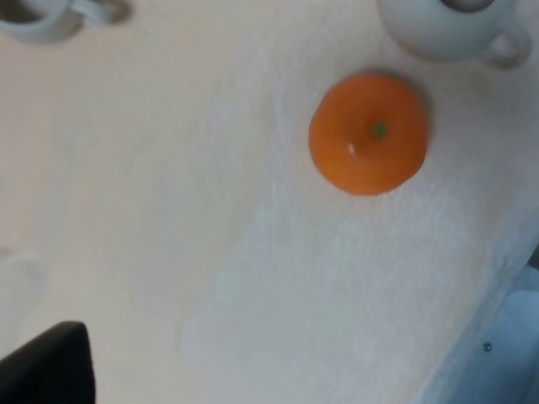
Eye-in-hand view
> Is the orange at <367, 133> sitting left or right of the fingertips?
Right
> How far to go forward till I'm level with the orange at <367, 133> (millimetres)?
Roughly 214 millimetres
